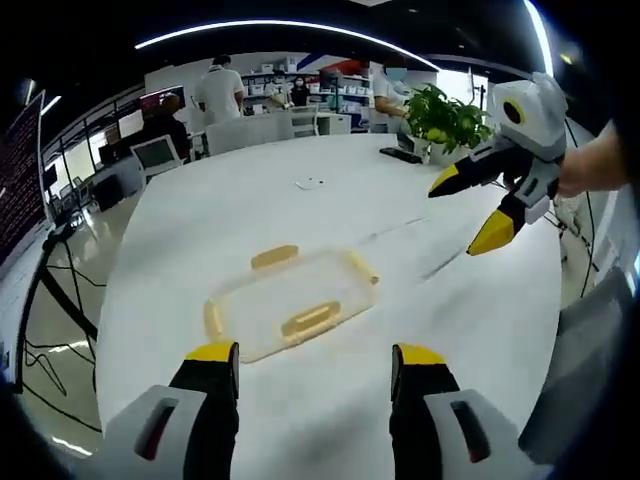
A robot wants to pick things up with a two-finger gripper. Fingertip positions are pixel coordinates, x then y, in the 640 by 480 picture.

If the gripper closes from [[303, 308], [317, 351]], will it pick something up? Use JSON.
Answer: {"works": true}

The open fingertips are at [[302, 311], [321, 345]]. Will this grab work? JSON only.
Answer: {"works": true}

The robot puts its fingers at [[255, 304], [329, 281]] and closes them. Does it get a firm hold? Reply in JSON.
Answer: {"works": false, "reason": "misses"}

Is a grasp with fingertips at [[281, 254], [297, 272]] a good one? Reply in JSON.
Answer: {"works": true}

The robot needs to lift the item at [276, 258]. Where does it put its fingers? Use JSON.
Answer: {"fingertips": [[243, 276], [308, 256]]}

